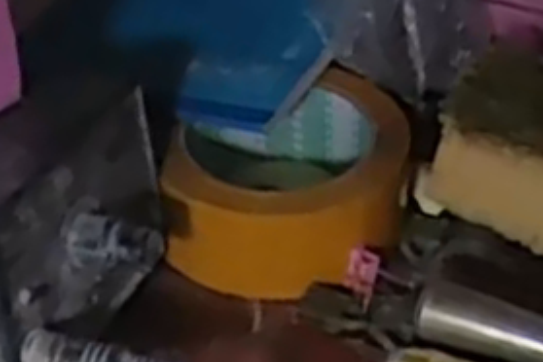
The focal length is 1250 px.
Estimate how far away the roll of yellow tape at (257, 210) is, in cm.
51.1
